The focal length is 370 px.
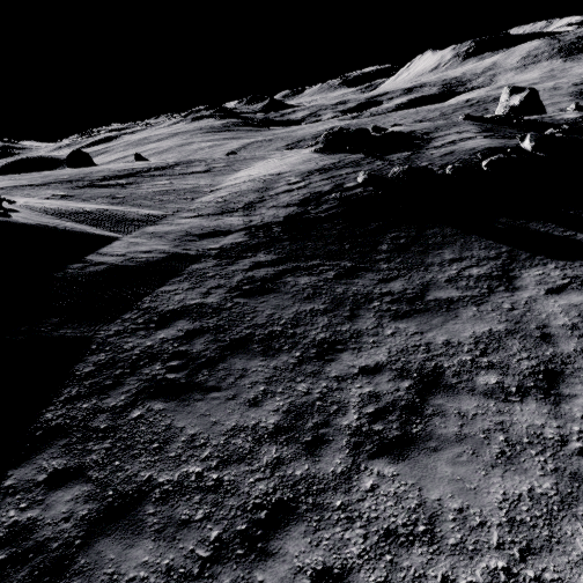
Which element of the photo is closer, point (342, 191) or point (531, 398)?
point (531, 398)

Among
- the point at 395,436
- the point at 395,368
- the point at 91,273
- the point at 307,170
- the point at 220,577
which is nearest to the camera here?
the point at 220,577

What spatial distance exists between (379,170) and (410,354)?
1291cm

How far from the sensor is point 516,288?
10.4 m

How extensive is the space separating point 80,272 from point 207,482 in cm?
841

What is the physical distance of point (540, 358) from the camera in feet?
25.9

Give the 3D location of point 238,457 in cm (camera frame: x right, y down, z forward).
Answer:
(-86, 269, 581)

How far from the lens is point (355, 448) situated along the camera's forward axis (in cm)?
607

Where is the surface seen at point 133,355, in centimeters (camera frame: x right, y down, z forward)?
(-356, 145, 799)

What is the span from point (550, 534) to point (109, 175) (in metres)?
30.3

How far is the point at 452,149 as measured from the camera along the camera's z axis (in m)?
19.2

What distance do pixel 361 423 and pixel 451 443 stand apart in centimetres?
143

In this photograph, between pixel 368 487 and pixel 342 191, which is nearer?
pixel 368 487

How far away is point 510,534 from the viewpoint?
4.82 m

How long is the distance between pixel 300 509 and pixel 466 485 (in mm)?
2443

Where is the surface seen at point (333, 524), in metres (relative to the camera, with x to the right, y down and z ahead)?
(0.57, 3.18, 4.95)

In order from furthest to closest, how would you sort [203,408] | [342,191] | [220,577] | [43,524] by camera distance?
[342,191], [203,408], [43,524], [220,577]

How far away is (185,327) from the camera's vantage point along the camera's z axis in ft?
29.5

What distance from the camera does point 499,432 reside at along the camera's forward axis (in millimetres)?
6292

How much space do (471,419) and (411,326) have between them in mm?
2898

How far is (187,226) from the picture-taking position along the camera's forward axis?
15.9 metres

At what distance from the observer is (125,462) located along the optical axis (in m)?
5.60

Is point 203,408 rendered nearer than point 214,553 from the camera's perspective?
No
